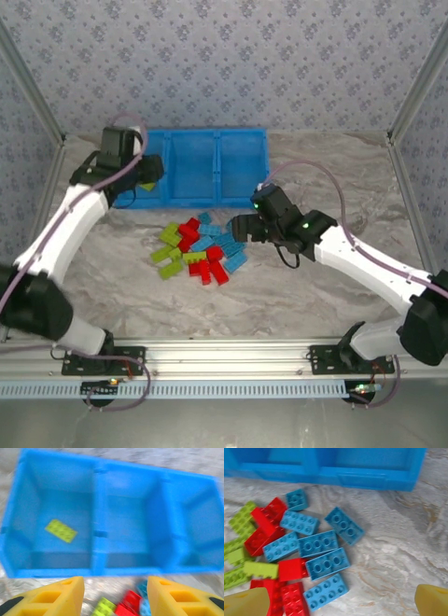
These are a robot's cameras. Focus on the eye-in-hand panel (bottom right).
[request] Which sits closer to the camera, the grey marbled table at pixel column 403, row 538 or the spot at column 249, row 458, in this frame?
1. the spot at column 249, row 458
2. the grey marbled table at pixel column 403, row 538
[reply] 2. the grey marbled table at pixel column 403, row 538
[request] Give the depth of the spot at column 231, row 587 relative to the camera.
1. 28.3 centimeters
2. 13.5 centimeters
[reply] 1. 28.3 centimeters
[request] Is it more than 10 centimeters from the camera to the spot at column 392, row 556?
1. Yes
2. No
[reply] 1. Yes
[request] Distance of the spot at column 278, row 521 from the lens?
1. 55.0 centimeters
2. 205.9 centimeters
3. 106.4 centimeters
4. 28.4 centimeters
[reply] 4. 28.4 centimeters
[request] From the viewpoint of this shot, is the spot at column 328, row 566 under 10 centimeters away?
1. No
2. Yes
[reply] 1. No
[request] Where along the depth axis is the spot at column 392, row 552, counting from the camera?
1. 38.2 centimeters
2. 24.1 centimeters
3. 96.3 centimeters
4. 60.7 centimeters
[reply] 2. 24.1 centimeters
